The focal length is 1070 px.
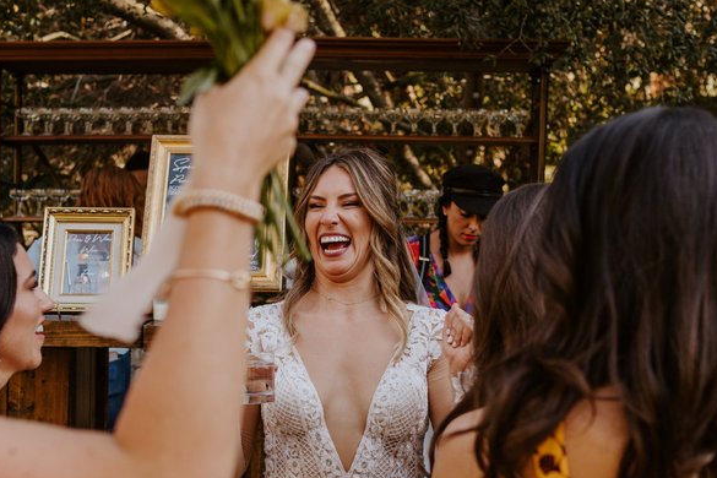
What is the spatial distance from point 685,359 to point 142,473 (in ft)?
2.52

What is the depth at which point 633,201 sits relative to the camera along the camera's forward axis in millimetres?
1506

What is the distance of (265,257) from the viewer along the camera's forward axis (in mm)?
4354

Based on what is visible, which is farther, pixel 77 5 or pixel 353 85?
pixel 353 85

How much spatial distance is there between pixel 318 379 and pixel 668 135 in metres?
1.80

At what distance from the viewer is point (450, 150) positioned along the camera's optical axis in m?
9.27

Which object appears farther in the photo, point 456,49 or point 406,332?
point 456,49

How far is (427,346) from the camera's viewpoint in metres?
3.20

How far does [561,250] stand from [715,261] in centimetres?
22

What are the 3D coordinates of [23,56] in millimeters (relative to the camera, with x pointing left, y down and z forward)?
(2226, -1212, 7135)

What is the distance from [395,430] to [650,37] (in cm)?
411

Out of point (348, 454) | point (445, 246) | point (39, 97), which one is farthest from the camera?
point (39, 97)

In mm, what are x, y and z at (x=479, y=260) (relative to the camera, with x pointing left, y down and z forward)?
(-296, 52, 2602)

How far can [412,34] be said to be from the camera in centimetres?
817

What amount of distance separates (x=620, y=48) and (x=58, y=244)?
3.92m

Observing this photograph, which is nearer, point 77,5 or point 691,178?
point 691,178

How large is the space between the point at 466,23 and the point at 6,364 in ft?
15.7

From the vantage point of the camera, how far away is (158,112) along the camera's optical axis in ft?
23.3

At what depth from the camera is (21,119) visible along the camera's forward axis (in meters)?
7.49

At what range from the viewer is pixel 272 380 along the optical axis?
3.00 meters

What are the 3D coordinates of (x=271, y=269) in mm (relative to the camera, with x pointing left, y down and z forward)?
(350, 121, 4311)

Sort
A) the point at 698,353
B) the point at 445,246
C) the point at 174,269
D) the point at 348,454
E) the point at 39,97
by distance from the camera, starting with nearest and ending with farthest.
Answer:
the point at 174,269
the point at 698,353
the point at 348,454
the point at 445,246
the point at 39,97

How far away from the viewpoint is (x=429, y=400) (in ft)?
10.5
